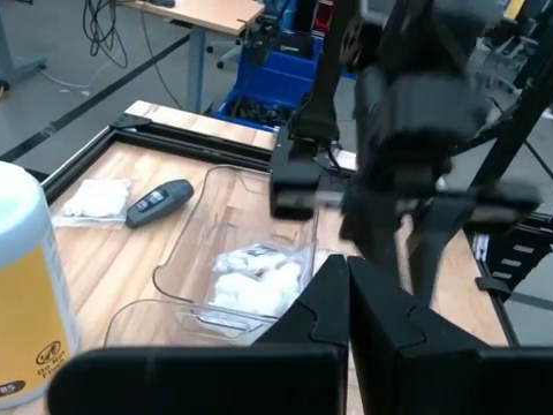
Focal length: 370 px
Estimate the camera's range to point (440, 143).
about 22 centimetres
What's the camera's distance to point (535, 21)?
about 354 centimetres
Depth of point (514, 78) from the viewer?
about 436 centimetres
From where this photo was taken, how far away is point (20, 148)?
about 209 centimetres
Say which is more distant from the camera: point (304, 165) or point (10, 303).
point (10, 303)
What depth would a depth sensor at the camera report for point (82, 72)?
about 290 centimetres
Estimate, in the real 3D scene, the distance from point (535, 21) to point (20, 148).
about 452 centimetres
